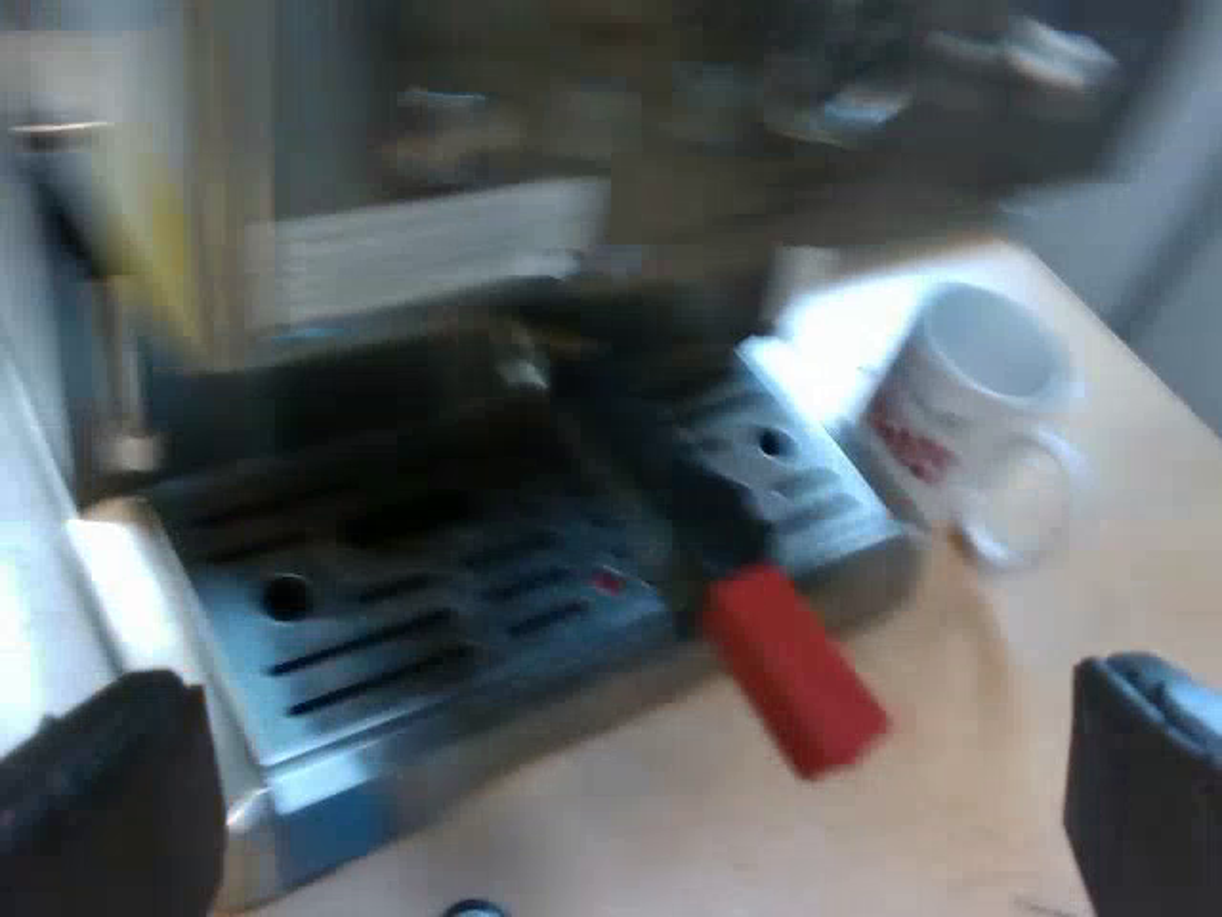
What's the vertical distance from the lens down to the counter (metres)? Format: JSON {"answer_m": 0.395}
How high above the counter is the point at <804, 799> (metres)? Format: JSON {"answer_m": 0.000}
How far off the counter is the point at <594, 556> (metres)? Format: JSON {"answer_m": 0.056}
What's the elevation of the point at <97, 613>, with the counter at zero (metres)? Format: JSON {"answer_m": 0.051}
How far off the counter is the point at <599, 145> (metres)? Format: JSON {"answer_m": 0.263}
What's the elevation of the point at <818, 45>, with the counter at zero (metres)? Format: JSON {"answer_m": 0.280}
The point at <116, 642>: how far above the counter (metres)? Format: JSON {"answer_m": 0.052}
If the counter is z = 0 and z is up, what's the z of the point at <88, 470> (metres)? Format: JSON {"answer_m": 0.069}
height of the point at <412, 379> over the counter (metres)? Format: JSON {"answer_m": 0.082}
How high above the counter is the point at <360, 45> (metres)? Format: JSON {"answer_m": 0.287}
